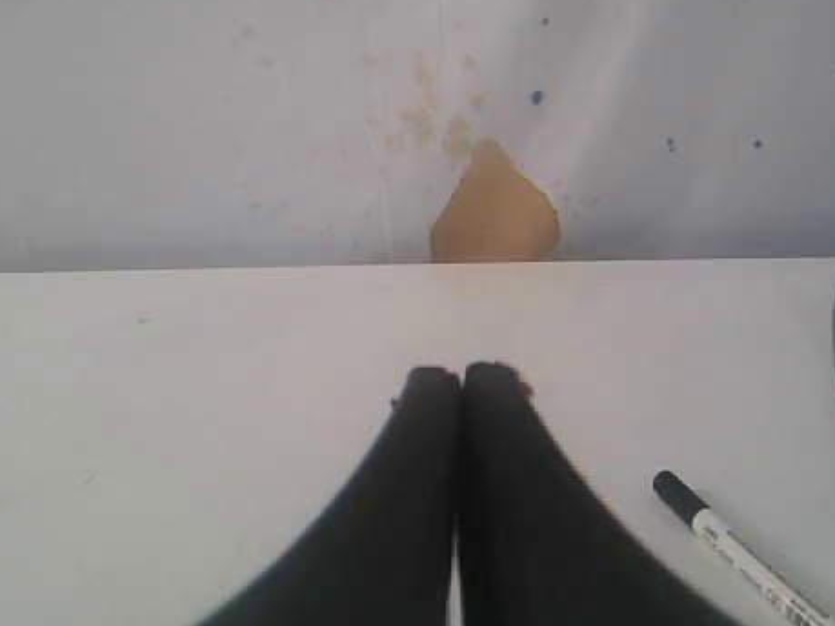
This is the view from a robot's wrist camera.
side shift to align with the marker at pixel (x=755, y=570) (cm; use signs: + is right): 12.8
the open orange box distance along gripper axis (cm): not found
